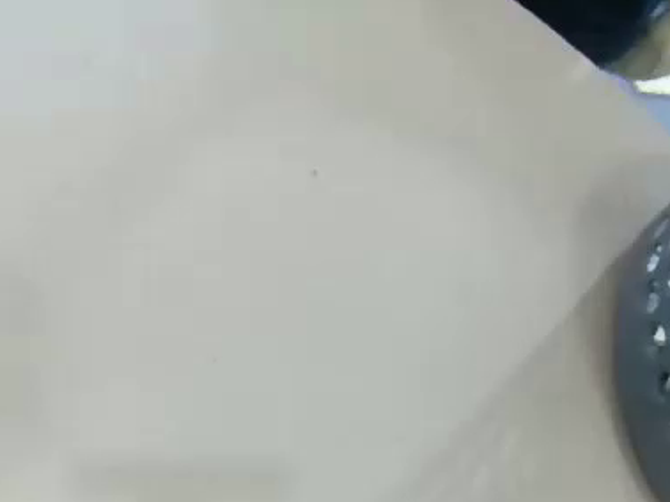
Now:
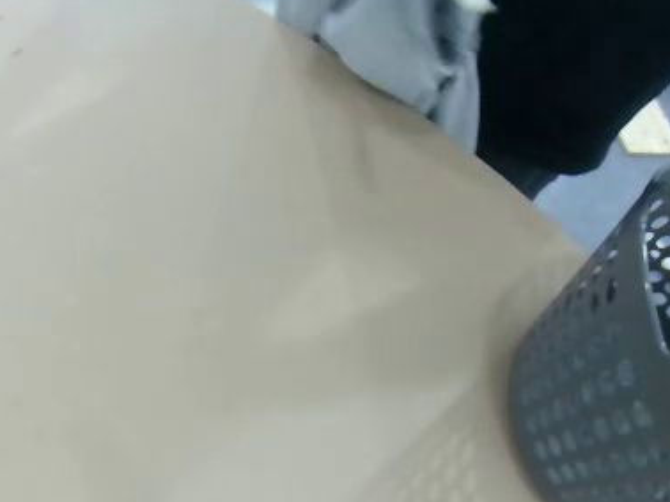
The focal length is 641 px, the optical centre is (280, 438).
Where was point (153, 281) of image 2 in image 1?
[42, 155]
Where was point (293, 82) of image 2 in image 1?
out of view
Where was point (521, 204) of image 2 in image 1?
[602, 76]
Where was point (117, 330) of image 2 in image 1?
out of view
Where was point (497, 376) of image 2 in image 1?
[595, 313]
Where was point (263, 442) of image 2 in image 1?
[223, 420]
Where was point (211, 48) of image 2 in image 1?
out of view
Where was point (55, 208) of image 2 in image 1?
out of view
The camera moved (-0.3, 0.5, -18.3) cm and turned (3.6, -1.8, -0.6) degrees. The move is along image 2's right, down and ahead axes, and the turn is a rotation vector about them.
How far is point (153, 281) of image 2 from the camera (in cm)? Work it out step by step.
Match in image 1: (42, 155)
Lens distortion: too large to triangulate
Depth by eye: about 43.0 cm
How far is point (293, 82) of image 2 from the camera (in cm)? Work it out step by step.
Match in image 1: out of view, so can't triangulate
Depth by eye: about 48.4 cm
